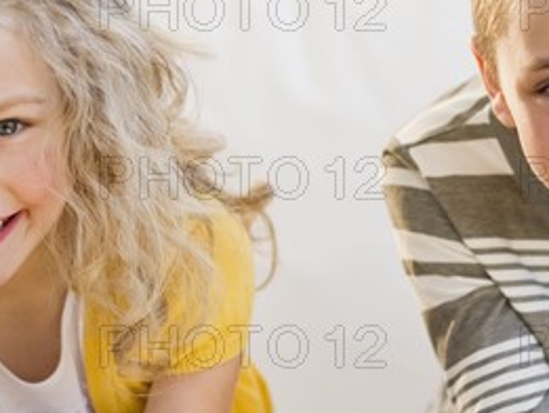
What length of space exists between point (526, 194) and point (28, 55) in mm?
417

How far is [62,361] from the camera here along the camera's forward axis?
48.9 inches

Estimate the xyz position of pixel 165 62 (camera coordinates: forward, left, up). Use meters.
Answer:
(1.31, 0.10, 0.13)

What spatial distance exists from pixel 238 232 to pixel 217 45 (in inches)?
12.7

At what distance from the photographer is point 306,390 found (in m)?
1.51

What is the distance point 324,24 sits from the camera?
156cm

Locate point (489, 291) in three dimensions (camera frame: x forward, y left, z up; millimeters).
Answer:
(1201, -175, -70)

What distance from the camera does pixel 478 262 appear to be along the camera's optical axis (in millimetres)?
1212

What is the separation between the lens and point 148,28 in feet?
4.36

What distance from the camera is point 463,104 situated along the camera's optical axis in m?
1.27

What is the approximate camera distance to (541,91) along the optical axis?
1.08 meters

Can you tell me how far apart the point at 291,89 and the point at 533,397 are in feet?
1.65

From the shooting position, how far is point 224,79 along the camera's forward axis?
1538 mm

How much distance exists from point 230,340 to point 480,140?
0.87 ft

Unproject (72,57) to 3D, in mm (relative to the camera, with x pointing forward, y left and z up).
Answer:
(1188, 161, 118)

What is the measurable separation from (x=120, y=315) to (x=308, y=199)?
337mm

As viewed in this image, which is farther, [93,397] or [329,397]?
[329,397]

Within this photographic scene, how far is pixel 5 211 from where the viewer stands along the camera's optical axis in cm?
116

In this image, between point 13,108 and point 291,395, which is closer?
point 13,108

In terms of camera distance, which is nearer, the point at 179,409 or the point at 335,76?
the point at 179,409

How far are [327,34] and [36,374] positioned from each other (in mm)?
500
